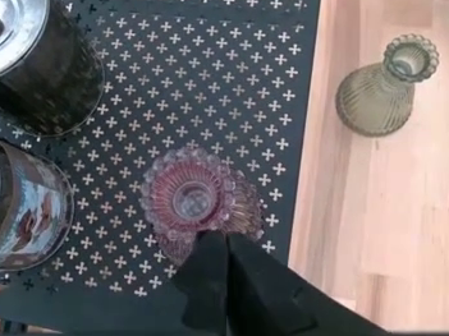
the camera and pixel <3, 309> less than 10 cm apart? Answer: no
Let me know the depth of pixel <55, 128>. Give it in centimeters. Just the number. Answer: 25.9
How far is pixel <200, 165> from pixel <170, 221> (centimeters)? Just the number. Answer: 2.7
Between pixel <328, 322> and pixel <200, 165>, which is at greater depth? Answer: pixel <200, 165>
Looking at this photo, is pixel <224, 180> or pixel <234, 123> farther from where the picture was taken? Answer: pixel <234, 123>
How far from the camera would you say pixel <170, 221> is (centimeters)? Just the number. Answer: 16.8
